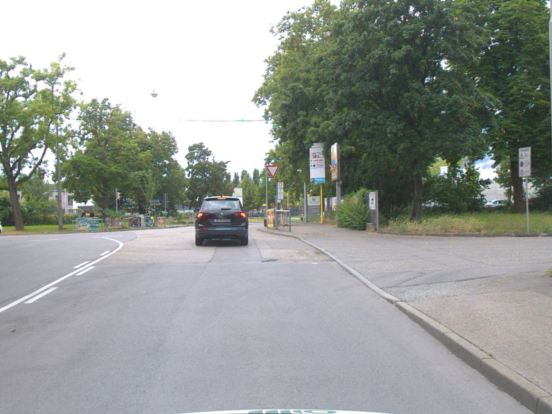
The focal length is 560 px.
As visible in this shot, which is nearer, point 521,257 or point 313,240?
point 521,257

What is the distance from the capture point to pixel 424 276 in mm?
10276

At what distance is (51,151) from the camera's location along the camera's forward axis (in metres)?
47.2

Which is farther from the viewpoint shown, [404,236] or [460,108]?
[460,108]

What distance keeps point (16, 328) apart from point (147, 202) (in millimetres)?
63380

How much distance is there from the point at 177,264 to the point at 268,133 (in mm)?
33901

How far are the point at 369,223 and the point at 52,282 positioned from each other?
49.7 ft

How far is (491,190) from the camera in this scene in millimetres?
39073

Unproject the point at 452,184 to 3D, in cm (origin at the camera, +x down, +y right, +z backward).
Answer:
(-129, 1076, -3423)

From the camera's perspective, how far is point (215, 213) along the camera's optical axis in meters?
18.0

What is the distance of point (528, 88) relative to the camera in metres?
31.3

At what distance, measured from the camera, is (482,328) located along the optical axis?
20.2 feet

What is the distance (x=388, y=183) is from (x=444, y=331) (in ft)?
68.5

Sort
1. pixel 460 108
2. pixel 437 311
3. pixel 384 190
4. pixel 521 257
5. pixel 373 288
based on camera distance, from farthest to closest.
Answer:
pixel 384 190, pixel 460 108, pixel 521 257, pixel 373 288, pixel 437 311

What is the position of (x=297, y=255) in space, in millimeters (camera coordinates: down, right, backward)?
(1253, 598, -15188)

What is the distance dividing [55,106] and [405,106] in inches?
1178

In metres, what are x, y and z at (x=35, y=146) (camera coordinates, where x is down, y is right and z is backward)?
(-4.86, -20.33, -46.53)

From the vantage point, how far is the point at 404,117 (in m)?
25.1

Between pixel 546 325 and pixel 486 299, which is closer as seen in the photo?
pixel 546 325

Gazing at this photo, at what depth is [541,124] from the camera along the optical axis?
31.8m

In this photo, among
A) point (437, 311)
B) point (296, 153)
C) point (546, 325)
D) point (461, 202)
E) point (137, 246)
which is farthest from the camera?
point (296, 153)

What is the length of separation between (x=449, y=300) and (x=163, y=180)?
6626 centimetres

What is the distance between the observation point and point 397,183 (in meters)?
26.6
